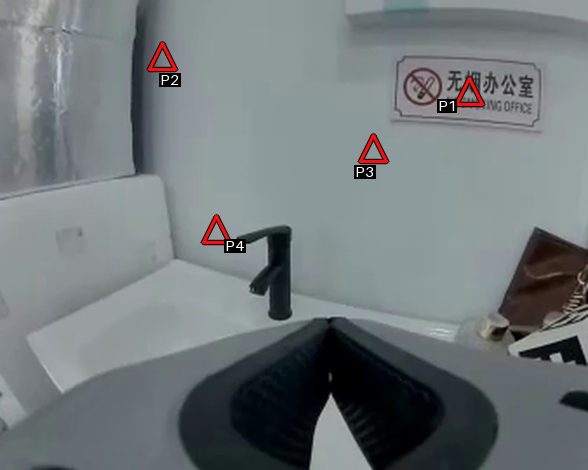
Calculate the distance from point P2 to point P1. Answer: I get 29.4 inches.
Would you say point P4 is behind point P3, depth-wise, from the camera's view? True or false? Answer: True
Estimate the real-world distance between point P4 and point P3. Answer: Around 16.4 inches, point to point.
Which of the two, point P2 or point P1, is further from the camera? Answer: Point P2 is deeper.
